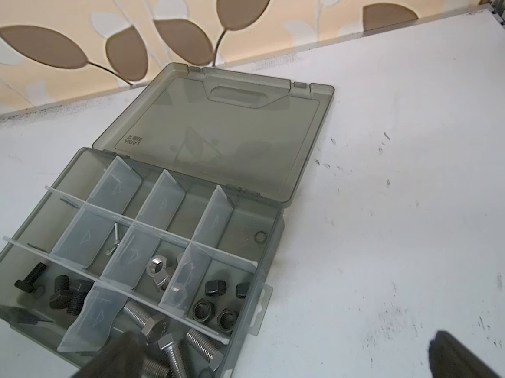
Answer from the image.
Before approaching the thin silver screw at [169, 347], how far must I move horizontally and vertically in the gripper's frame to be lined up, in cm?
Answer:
Left by 11.1 cm, down by 17.6 cm.
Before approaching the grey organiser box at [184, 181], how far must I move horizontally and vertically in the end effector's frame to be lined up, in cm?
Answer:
Left by 12.2 cm, down by 7.5 cm.
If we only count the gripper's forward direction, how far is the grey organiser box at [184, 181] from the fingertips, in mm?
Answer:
263 mm.
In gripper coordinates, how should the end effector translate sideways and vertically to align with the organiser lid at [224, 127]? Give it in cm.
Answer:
Left by 8.5 cm, down by 3.9 cm.
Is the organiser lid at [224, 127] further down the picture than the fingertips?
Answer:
No.
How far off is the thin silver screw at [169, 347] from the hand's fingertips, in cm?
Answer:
24.4 cm.
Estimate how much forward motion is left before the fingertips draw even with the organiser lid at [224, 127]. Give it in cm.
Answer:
36.0 cm.
